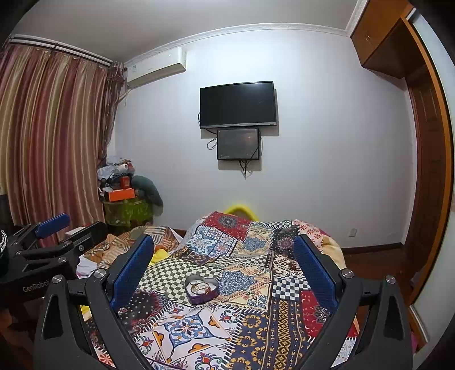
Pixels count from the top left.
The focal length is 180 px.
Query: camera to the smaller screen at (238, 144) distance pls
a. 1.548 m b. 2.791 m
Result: a.
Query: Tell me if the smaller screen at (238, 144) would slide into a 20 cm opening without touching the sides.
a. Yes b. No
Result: b.
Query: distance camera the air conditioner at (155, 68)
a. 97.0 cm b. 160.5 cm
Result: b.
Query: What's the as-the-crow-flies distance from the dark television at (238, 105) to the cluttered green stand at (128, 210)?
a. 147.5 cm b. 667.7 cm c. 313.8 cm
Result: a.
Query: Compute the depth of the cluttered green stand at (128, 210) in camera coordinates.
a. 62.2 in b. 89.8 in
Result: a.
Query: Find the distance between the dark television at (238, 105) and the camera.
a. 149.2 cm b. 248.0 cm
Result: a.
